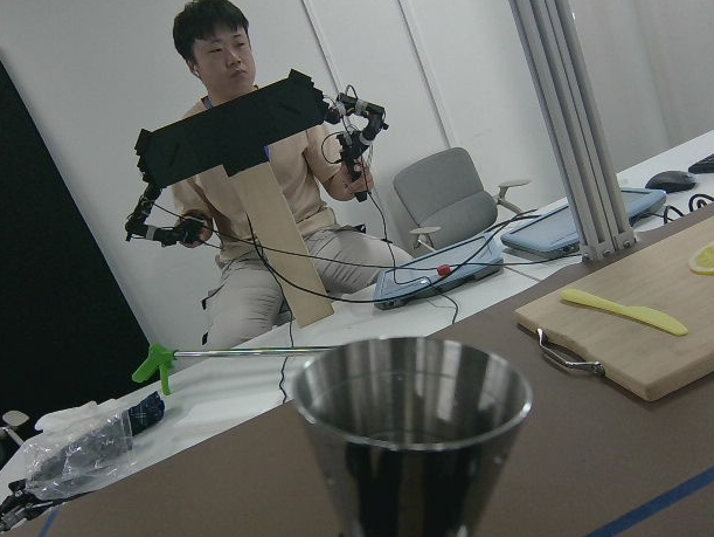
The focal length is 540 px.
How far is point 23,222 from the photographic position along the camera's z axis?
7.320ft

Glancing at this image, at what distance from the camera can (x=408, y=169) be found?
2.52m

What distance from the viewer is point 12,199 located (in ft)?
7.25

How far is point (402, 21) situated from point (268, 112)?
5.244ft

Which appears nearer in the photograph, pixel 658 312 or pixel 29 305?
pixel 658 312

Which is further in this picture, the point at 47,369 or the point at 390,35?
the point at 390,35

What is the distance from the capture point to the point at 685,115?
2.43m

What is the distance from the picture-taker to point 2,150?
7.159ft

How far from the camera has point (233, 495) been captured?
55.3 cm

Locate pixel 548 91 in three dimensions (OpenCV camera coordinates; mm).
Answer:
(240, -221, 679)

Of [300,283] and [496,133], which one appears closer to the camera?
[300,283]

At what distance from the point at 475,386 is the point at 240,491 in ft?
1.38

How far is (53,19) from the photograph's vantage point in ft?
7.25

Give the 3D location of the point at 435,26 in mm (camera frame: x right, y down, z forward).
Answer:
(371, -1146, 2574)

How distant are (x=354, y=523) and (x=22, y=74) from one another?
2.60 metres

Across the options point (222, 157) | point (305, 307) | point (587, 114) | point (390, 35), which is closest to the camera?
point (587, 114)

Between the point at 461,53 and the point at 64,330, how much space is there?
2.20 metres

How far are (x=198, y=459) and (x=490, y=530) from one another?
0.40m

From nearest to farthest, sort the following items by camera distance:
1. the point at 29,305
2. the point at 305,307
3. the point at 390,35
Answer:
the point at 305,307 < the point at 29,305 < the point at 390,35

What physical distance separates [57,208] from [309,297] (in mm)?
1517

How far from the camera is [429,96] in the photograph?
2628 mm

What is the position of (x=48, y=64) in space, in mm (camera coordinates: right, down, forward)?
(-1264, -834, 2233)

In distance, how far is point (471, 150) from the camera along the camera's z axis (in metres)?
2.73
